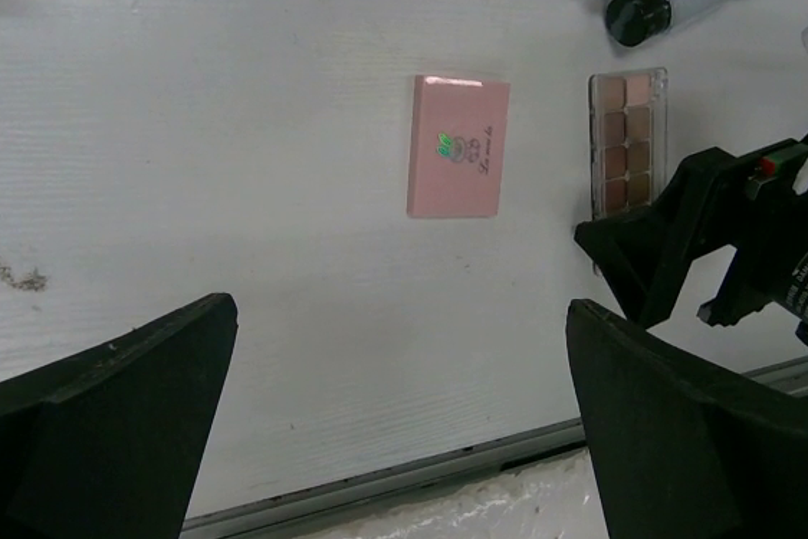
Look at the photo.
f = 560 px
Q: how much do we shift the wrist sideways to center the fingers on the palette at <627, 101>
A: Right 13.2 centimetres
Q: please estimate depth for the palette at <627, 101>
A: Approx. 34.2 centimetres
